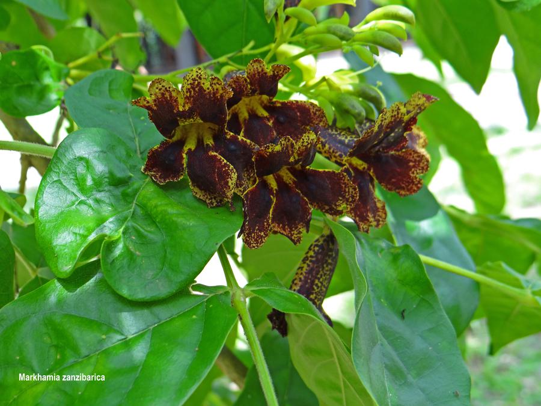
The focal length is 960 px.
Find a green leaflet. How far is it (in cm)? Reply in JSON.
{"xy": [122, 200], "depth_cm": 33.4}
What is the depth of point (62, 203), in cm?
32.3
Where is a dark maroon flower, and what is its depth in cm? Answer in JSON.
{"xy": [380, 156], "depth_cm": 37.4}
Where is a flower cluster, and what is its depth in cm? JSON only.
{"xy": [277, 150], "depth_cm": 33.0}
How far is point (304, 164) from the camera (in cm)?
34.4
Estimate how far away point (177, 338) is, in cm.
32.2
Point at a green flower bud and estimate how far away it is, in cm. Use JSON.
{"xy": [391, 14], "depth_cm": 38.0}
